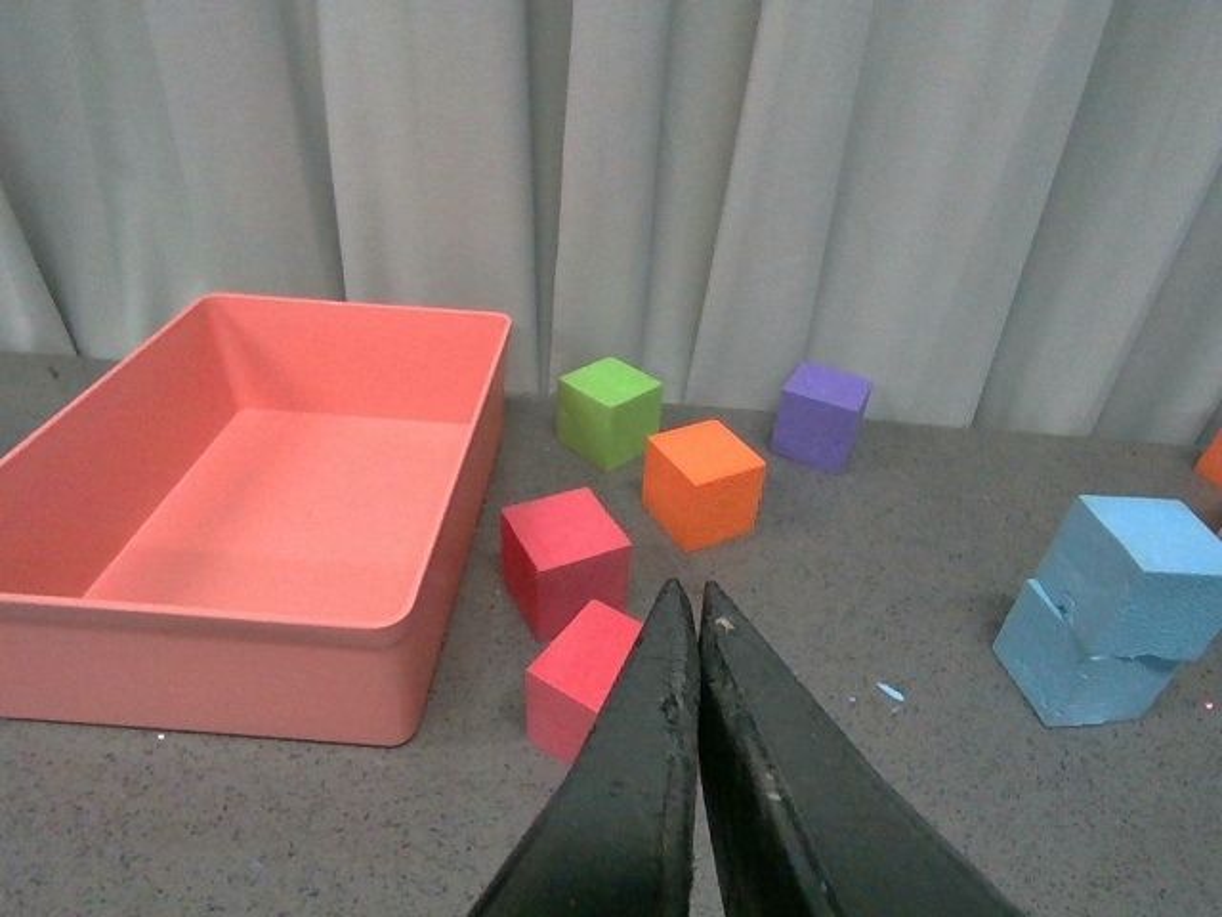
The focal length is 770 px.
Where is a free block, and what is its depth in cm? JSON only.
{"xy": [701, 488], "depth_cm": 49.8}
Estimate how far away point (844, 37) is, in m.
0.52
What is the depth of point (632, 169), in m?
0.57
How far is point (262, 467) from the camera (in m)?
0.58
